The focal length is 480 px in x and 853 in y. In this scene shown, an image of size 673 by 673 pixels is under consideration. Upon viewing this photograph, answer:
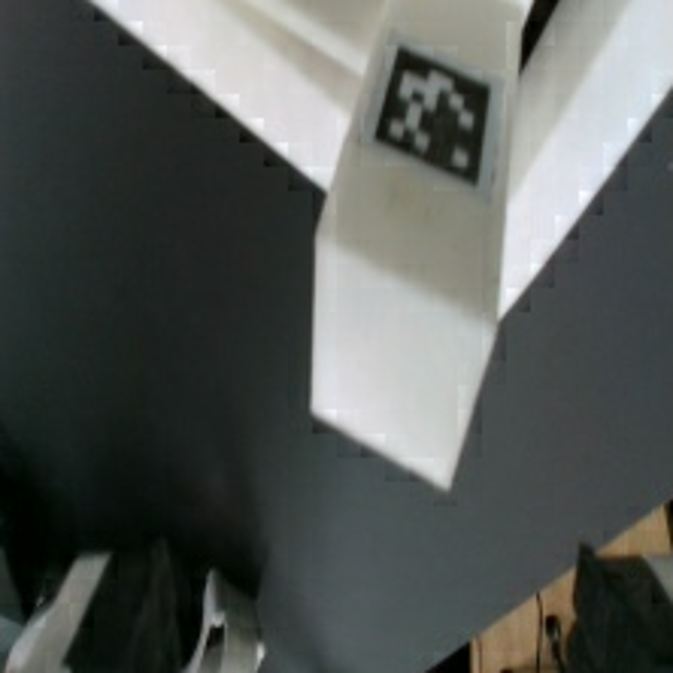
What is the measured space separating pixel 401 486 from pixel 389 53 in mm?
219

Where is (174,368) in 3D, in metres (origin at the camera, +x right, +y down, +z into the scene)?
(-0.095, 0.010, 0.282)

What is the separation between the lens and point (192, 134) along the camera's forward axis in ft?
0.662

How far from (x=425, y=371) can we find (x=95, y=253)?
215 mm

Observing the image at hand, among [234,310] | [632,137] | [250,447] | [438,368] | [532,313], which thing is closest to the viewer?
[438,368]

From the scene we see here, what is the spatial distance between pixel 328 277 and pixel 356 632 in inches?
14.41

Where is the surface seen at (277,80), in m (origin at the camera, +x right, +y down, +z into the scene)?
(-0.018, -0.044, 0.146)

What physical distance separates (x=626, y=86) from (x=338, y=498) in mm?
226

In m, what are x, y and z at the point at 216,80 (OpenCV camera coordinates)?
(-0.037, -0.045, 0.150)

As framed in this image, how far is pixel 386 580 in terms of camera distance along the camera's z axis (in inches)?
14.15

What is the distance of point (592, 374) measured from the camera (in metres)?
0.226

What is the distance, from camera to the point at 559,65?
0.144 metres

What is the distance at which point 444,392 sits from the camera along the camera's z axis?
0.086 meters

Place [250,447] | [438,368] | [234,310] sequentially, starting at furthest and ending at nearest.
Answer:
[250,447]
[234,310]
[438,368]

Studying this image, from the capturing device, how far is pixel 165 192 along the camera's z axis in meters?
0.220

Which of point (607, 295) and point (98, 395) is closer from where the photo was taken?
point (607, 295)

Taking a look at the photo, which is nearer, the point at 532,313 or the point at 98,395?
the point at 532,313

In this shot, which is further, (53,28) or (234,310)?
(234,310)

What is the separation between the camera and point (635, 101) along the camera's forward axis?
132 mm

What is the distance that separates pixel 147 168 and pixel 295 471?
145mm

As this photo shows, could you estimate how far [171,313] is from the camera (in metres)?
0.259

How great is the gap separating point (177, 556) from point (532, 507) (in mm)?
281

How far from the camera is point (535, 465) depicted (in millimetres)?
265
